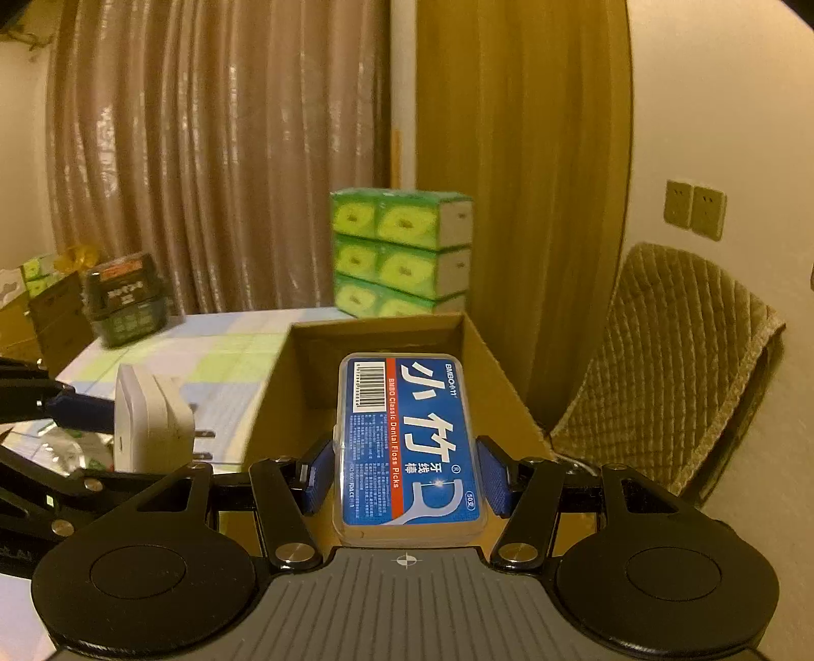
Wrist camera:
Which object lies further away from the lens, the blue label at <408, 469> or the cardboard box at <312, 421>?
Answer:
The cardboard box
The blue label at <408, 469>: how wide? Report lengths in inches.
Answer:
1.7in
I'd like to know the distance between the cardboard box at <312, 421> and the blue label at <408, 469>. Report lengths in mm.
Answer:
373mm
